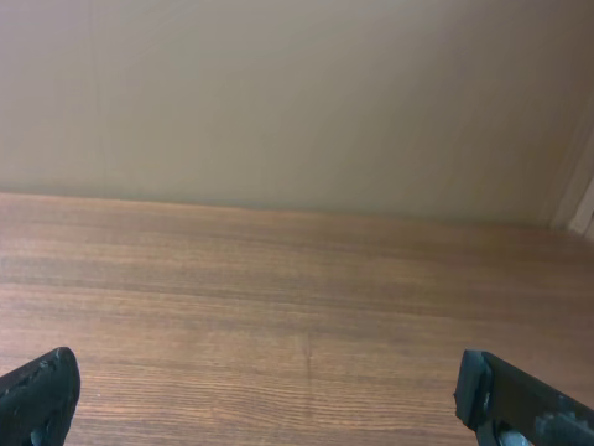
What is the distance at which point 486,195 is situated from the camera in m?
0.660

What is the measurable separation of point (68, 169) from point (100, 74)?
15.4 centimetres

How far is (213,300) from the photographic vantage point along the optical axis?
41.0cm

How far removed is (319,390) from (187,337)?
127mm

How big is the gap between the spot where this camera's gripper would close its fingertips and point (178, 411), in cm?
23.5

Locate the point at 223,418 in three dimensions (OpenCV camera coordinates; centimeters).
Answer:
(-5.4, 14.2, 29.0)

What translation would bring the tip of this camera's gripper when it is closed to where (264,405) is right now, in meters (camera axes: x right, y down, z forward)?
(-0.020, 0.104, 0.208)

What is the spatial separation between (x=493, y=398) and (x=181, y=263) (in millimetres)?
421

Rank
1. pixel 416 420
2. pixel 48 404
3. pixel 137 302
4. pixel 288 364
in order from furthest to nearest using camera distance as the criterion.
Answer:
pixel 137 302 > pixel 288 364 > pixel 416 420 > pixel 48 404

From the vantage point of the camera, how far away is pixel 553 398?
71mm

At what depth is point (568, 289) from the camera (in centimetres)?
50.2

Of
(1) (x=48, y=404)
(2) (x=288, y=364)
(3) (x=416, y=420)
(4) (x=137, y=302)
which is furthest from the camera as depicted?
(4) (x=137, y=302)

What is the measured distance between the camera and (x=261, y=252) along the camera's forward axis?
1.670 feet

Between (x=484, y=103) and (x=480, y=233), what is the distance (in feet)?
0.631

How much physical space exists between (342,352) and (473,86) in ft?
1.432

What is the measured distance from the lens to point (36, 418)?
0.075 meters

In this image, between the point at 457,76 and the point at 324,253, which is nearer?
the point at 324,253

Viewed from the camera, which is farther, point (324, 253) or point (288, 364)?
point (324, 253)

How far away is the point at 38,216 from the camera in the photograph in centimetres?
53.2

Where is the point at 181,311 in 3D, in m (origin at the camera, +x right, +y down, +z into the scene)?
(-0.114, 0.087, 0.389)

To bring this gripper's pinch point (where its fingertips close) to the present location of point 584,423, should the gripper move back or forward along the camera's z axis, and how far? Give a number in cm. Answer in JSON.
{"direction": "back", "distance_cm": 3.1}

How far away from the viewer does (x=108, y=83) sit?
544 mm

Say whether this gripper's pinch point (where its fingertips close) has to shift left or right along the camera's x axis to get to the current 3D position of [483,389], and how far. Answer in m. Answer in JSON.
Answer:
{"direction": "right", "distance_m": 0.046}

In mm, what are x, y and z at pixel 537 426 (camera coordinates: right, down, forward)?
(42, 35, 72)

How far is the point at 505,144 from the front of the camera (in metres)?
0.625

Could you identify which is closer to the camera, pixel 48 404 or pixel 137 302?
pixel 48 404

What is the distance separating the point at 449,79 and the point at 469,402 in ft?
1.875
